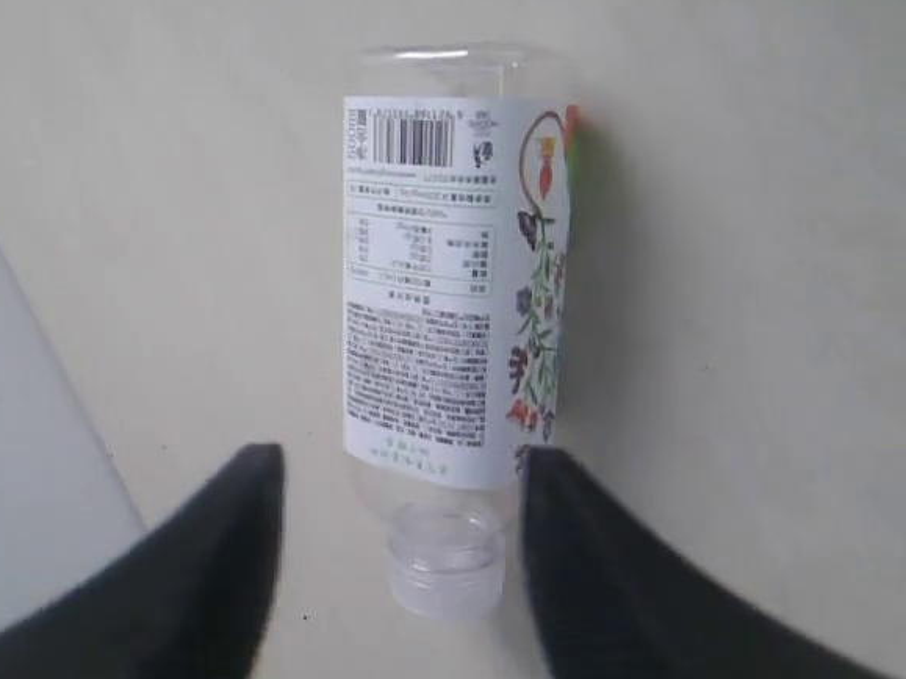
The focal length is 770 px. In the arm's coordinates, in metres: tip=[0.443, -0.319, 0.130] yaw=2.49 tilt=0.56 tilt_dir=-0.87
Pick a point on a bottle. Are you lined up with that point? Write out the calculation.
Bottle: at (451, 302)
Going straight down, the gripper lands at: (655, 303)
Gap right in the image ≈ -0.040 m
Gap up in the image ≈ 0.007 m
Image right, in the arm's axes = (cos(yaw), sin(yaw)) = (cos(2.49), sin(2.49)) = (-0.795, 0.606)
Image up, in the arm's axes = (-sin(yaw), cos(yaw)) = (-0.606, -0.795)
Move = gap right * image right + gap up * image up = -0.040 * (-0.795, 0.606) + 0.007 * (-0.606, -0.795) = (0.028, -0.030) m
New position = tip + move = (0.443, -0.319) + (0.028, -0.030) = (0.471, -0.349) m
Length of the move = sqrt(0.028^2 + (-0.030)^2) = 0.041 m
Lined up (within 0.02 m)? 0.041 >= 0.02, so no
